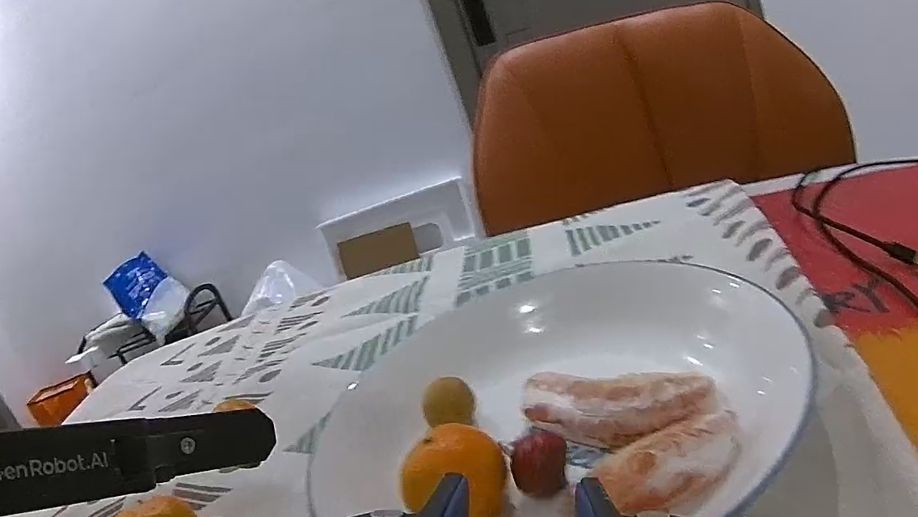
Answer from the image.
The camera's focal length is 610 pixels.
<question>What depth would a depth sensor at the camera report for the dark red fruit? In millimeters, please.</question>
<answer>224 millimeters</answer>
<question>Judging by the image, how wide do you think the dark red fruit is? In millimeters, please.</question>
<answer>21 millimeters</answer>
